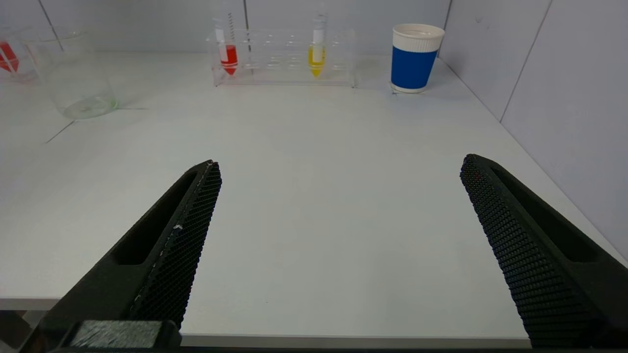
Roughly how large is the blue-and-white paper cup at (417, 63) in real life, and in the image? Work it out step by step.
Actual size ≈ 10.8 cm
Edges: (416, 92), (419, 24)
Size in pixels = sqrt((419 - 416)^2 + (92 - 24)^2) = 68 px
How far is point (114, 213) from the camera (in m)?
0.30
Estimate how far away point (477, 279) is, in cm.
24.5
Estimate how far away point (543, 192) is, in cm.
32.9
